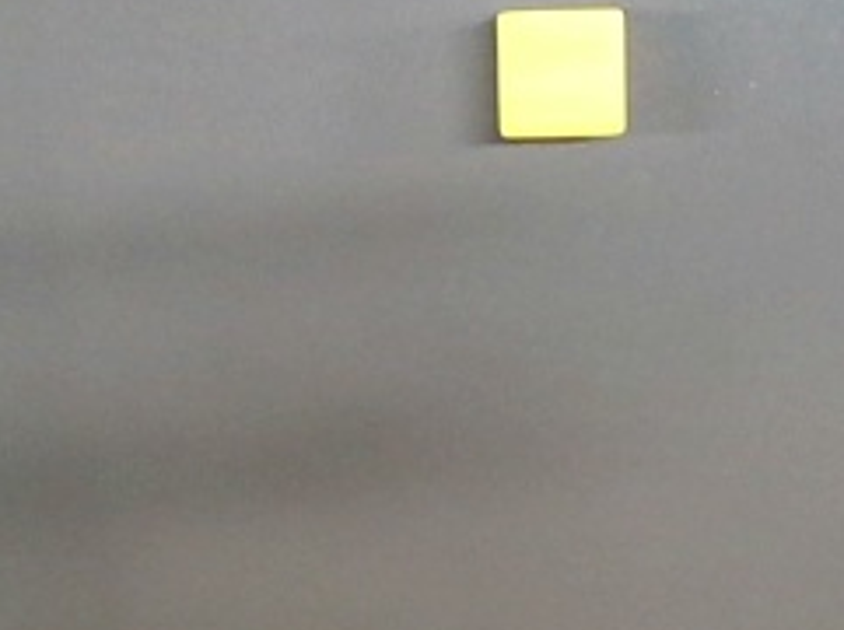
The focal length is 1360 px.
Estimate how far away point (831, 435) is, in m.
0.61
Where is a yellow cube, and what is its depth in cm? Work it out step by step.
Location: (562, 61)
Opposite edges: (560, 8), (560, 138)
Span in pixels = 138 - 8 = 130 px
True span: about 5.1 cm
Depth = focal length * true span / span in pixels = 1360 * 5.1 / 130 = 53.4 cm
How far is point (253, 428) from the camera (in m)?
0.61
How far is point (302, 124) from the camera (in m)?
0.59
